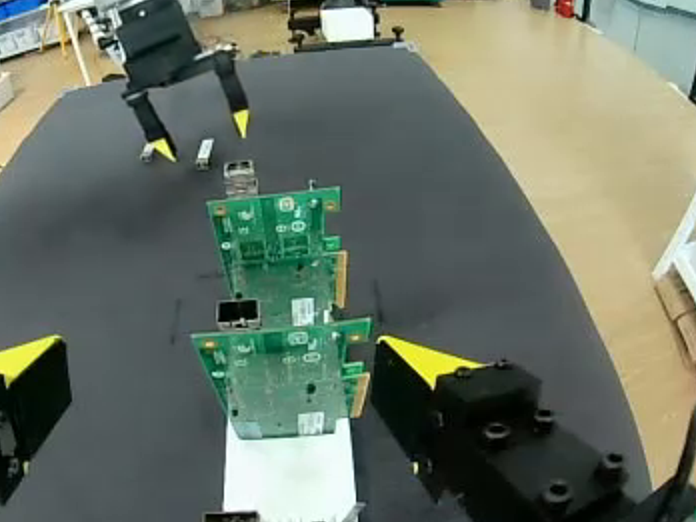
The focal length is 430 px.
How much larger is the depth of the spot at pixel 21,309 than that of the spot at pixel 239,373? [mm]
141 millimeters
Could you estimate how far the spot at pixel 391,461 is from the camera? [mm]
254 millimeters
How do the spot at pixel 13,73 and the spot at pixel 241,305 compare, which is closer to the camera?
the spot at pixel 241,305
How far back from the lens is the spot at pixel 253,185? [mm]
194 millimeters
